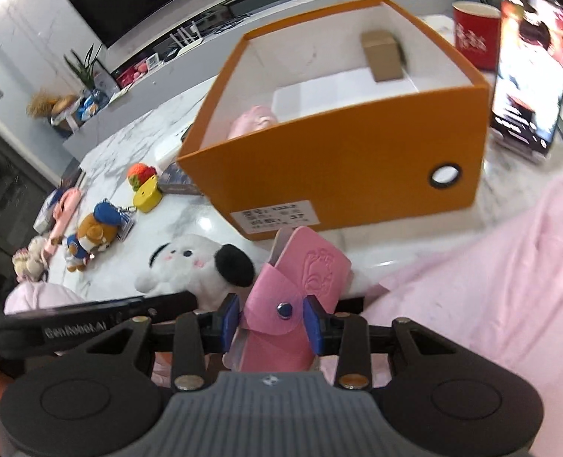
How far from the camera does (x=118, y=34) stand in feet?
4.43

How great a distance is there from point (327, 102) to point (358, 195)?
20.5 cm

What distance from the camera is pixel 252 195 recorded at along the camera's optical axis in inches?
8.35

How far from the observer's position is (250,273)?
0.638 ft

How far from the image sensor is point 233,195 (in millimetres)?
212

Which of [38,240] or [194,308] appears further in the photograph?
[38,240]

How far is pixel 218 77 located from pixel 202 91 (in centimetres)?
37.2

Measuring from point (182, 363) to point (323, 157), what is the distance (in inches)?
5.87

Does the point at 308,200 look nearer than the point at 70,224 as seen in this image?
Yes

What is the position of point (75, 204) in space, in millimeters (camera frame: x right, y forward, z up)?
(-480, 525, 59)

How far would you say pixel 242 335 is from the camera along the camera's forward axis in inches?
5.06

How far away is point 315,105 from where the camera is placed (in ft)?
1.16

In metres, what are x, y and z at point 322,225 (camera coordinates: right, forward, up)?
(0.035, 0.237, 0.002)

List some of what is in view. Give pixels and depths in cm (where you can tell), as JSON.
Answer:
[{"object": "pink snap wallet", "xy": [296, 282], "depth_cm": 14.6}, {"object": "open orange box", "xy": [337, 170], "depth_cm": 18.4}, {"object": "phone", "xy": [528, 69]}, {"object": "small brown carton", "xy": [384, 56], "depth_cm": 29.9}]

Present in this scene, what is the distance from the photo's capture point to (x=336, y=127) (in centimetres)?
15.5

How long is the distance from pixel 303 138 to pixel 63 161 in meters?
2.89

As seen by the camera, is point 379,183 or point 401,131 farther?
point 379,183

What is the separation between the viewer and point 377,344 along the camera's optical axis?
8.3 centimetres
